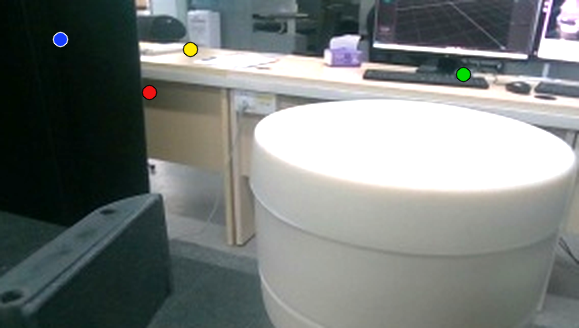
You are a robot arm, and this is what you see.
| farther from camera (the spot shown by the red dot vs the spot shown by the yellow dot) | The spot shown by the yellow dot. |
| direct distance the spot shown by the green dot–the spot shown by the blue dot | 1.36 m. |
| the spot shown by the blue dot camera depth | 1.44 m. |
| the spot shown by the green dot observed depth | 1.63 m. |
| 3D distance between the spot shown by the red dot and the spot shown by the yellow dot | 0.41 m. |
